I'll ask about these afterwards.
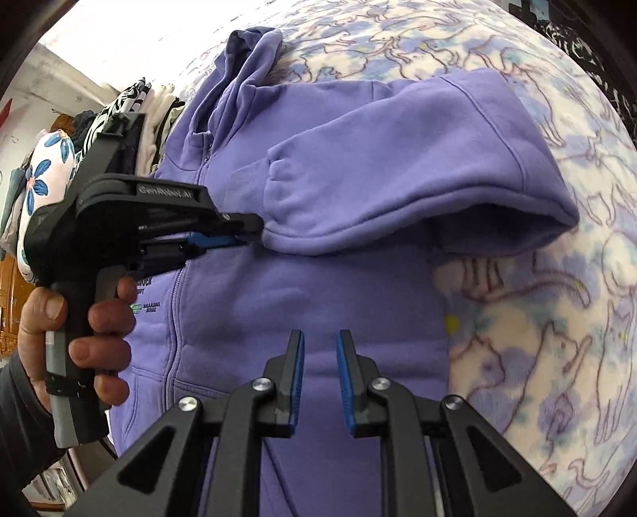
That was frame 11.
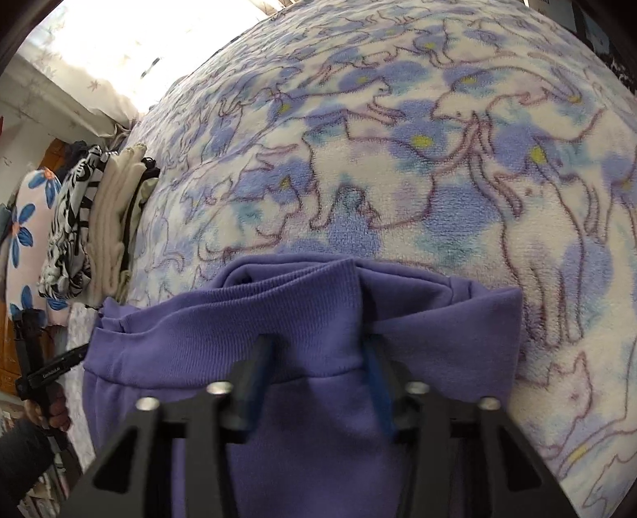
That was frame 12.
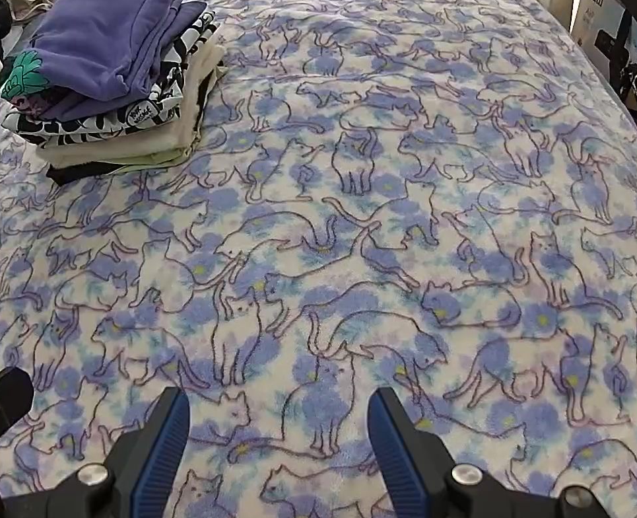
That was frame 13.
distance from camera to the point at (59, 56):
39.8 cm
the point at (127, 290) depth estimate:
45.1 cm
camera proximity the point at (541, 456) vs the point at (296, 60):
the point at (541, 456)
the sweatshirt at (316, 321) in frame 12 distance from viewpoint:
10.8 cm
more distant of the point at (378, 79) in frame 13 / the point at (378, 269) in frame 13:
the point at (378, 79) in frame 13
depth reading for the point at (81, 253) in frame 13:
49.1 cm
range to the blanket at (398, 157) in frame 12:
15.1 cm
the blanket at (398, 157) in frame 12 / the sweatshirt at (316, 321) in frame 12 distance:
11.8 cm
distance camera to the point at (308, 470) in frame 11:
13.4 cm
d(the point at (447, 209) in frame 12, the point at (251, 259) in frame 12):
11.3 cm
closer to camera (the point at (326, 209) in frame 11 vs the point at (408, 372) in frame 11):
the point at (408, 372) in frame 11
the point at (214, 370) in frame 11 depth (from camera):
19.1 cm
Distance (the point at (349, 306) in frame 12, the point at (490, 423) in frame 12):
7.4 cm
